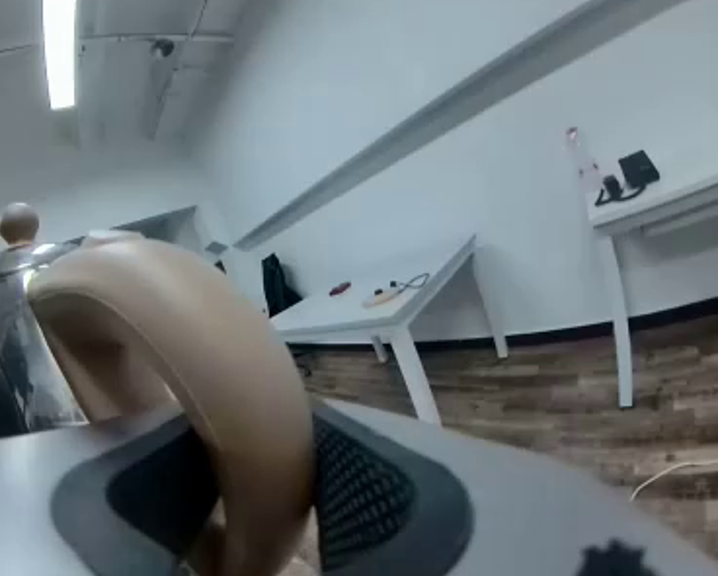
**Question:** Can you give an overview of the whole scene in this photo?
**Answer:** The photo shows a tilted view of a room with pale walls, white tables and a wood-look floor. In the foreground, a large tan curved object arches over a pale surface with dark textured panels. Small items sit on the tables in the background, and a bright light is on overhead.

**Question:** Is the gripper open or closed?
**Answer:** It's unclear; no jaws are plainly identifiable.

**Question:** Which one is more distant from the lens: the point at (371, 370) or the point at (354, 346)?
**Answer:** The point at (354, 346)

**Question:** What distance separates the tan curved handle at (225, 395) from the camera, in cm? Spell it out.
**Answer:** Seven centimetres

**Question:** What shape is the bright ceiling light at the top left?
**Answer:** It is a long, narrow rectangle.

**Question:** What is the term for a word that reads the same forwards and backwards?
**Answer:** A palindrome

